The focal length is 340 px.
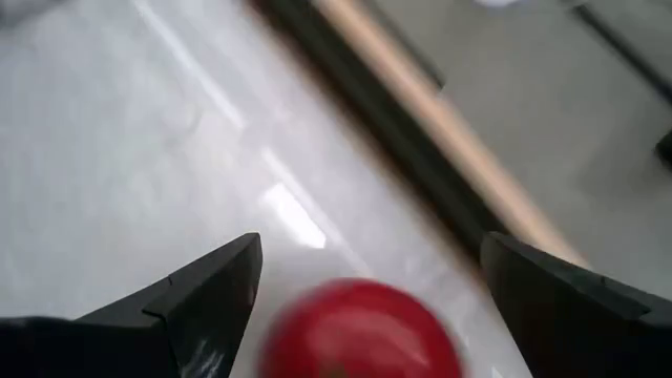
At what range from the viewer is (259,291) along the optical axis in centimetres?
15.8

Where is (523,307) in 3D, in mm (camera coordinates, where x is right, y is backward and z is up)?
(46, -86, -29)

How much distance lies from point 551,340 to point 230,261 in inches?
3.01

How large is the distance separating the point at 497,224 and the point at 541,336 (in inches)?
3.42

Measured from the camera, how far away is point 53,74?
17.5 cm

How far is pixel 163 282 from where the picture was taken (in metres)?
0.073

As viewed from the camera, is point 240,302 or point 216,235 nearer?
point 240,302

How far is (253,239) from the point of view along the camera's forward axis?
4.01 inches

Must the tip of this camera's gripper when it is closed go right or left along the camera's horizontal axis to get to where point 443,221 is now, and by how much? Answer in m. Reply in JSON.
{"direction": "right", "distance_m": 0.042}

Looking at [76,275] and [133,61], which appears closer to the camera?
[76,275]

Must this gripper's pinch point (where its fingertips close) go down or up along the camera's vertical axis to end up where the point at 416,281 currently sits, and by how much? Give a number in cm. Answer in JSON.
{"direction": "down", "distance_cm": 2.5}

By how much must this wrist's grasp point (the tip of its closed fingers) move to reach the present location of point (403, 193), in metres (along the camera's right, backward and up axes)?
(0.022, -0.067, 0.018)

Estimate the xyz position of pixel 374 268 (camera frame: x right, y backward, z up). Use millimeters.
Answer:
(17, -165, -37)

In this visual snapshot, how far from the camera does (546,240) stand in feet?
0.531

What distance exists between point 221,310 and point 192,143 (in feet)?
0.384

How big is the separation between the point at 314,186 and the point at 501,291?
0.335 ft

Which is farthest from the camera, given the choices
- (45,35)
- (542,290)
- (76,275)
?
(45,35)

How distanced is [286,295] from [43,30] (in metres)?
0.189

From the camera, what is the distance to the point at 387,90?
17.7 cm

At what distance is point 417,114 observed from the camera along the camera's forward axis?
0.571ft

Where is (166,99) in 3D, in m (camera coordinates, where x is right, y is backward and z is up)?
(-0.090, -0.177, 0.049)

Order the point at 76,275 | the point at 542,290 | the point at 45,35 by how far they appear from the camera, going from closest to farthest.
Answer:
1. the point at 542,290
2. the point at 76,275
3. the point at 45,35

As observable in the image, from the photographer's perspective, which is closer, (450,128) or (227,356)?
(227,356)

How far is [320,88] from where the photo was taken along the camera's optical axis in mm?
187

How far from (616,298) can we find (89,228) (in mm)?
193

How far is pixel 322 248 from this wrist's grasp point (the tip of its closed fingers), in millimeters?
60

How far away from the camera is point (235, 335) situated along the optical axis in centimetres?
8.8
